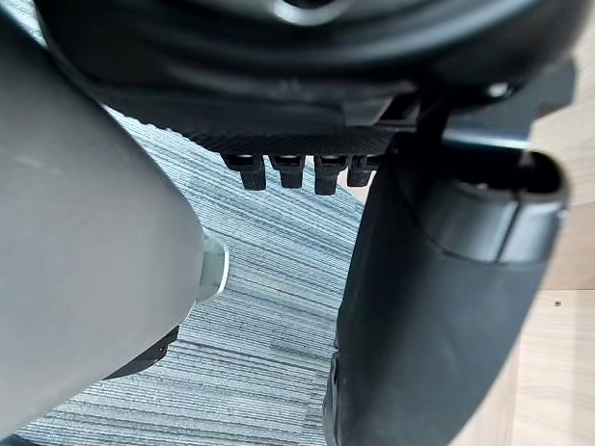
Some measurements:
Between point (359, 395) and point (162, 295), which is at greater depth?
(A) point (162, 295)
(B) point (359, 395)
(A) point (162, 295)
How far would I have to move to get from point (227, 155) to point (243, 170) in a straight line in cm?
2.0 cm
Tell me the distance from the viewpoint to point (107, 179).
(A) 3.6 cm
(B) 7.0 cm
(B) 7.0 cm
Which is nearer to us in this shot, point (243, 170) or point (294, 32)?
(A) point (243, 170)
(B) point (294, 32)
(B) point (294, 32)
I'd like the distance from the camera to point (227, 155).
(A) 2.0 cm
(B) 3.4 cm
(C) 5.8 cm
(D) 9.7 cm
(D) 9.7 cm
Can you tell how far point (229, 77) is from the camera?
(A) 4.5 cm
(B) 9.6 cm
(A) 4.5 cm
